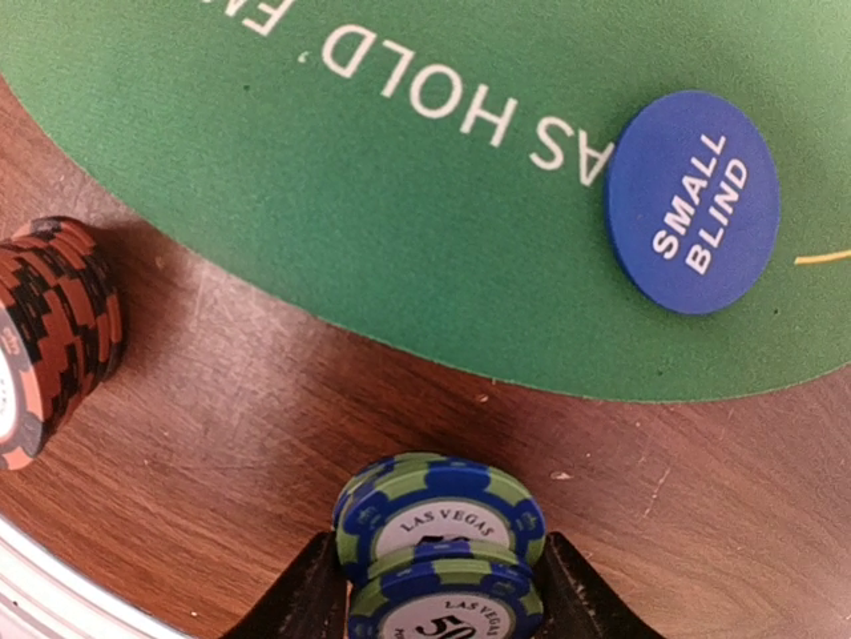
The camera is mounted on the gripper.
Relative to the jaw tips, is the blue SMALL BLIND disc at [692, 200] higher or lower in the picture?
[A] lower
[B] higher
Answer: B
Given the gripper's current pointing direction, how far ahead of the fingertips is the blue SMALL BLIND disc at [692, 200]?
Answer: 2.2 centimeters
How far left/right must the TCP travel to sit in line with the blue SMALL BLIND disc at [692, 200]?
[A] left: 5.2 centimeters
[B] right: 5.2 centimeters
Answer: B
